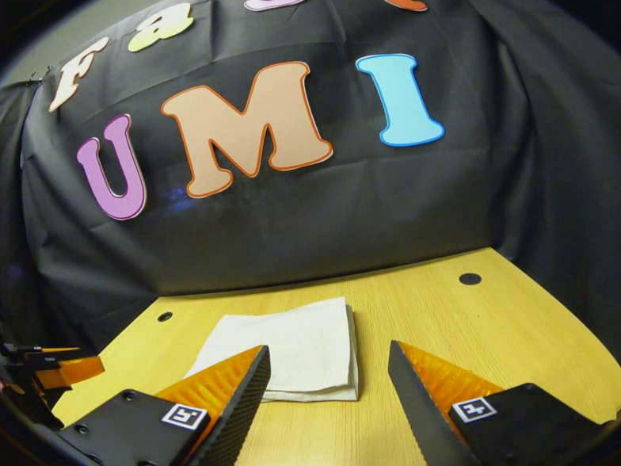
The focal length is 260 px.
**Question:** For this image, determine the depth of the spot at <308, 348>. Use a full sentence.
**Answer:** The distance between the lens and the spot at <308, 348> is 38.7 cm.

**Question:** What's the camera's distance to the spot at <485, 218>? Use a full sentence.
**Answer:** The distance from the camera to the spot at <485, 218> comes out to 58.8 cm.

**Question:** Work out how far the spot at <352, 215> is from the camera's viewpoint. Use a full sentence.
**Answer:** The distance from the camera to the spot at <352, 215> is 62.1 cm.

